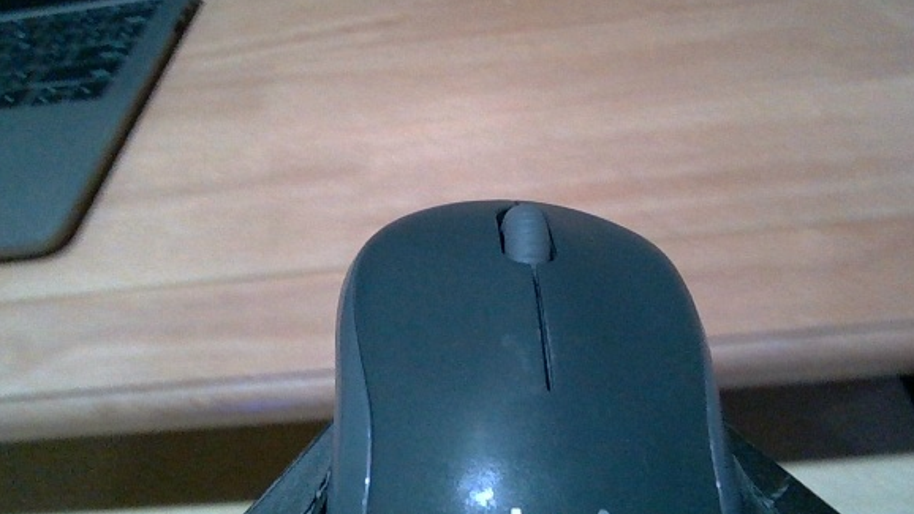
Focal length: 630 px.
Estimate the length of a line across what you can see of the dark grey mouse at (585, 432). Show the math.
Physical size: about 5.0 cm
Endpoints: (336, 432), (723, 432)
Size in pixels = 723 - 336 = 387 px
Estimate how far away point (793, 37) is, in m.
0.27
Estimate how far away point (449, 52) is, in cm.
28.7
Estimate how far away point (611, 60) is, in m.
0.27
